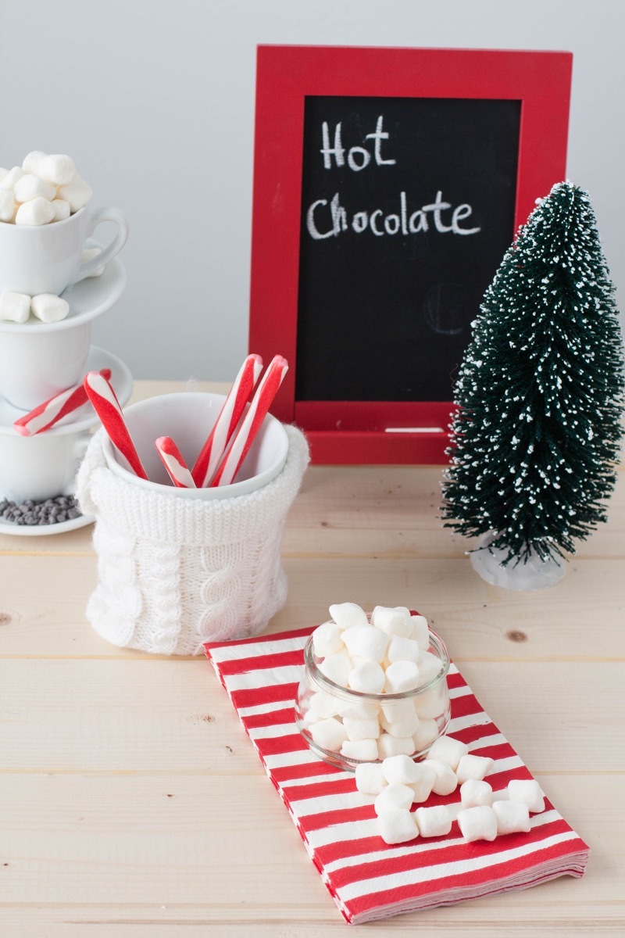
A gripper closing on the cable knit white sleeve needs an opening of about 12 cm.
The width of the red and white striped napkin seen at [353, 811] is 11 cm.
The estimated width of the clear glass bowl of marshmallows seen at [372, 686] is 7 cm.
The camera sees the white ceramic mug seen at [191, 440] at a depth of 84 cm.
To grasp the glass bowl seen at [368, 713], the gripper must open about 7 cm.
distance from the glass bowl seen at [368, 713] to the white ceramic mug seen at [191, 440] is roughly 21 cm
